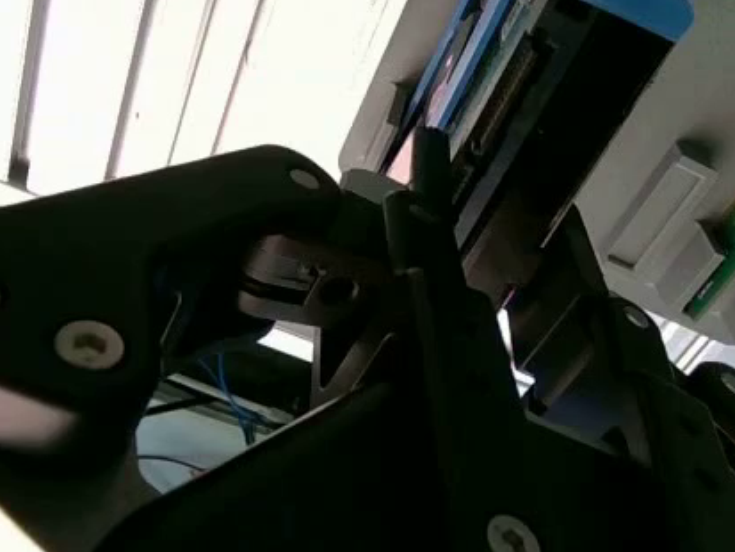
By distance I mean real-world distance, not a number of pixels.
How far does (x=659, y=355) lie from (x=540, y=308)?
29 millimetres

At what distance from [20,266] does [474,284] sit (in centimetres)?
8.7

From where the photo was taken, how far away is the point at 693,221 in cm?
28.2

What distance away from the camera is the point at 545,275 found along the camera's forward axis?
13.6cm

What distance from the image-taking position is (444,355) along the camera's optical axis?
0.085 metres

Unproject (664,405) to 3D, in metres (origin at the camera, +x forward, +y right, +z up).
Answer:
(0.093, 0.041, -0.018)

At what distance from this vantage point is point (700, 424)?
0.302 feet

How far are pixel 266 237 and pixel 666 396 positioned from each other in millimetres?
62

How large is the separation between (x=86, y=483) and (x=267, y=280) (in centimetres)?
4.6

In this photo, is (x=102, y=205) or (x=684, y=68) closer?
(x=102, y=205)

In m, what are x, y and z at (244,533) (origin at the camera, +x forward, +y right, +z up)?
(0.065, -0.011, -0.023)

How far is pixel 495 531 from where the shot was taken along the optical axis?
0.066 m

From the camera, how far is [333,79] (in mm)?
278

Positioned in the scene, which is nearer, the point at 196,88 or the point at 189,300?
the point at 189,300

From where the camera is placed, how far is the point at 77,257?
8.1 centimetres

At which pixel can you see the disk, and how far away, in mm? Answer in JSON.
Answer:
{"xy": [545, 59], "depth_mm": 111}

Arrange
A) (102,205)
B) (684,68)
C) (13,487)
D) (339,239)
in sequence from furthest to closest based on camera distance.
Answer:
(684,68) > (339,239) > (102,205) > (13,487)

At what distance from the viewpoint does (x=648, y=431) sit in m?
0.089
